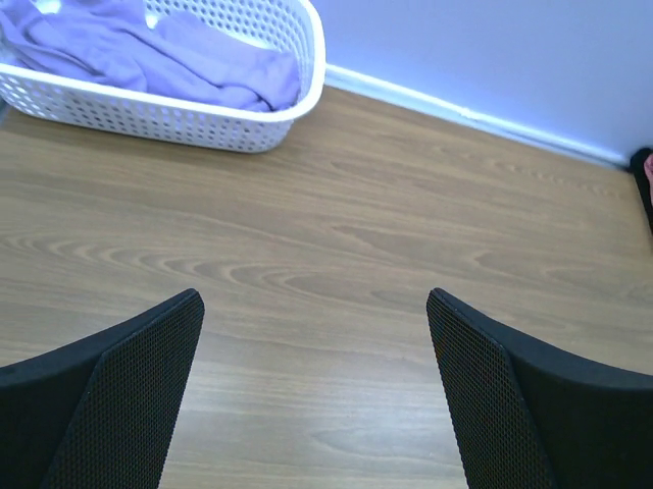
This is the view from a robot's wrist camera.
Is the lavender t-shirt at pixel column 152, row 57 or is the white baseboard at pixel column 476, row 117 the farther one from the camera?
Of the lavender t-shirt at pixel column 152, row 57 and the white baseboard at pixel column 476, row 117, the more remote from the camera is the white baseboard.

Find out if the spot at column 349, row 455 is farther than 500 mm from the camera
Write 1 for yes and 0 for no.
0

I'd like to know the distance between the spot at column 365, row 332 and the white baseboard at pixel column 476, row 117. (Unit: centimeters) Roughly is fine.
The straight-line distance between the spot at column 365, row 332 and the white baseboard at pixel column 476, row 117 is 41 cm.

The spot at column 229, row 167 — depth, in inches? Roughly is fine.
The spot at column 229, row 167 appears at a camera distance of 18 in.

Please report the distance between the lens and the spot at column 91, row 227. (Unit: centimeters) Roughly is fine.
The spot at column 91, row 227 lies at roughly 38 cm from the camera.

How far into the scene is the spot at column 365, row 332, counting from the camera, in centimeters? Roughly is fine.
Looking through the camera, the spot at column 365, row 332 is about 42 cm away.

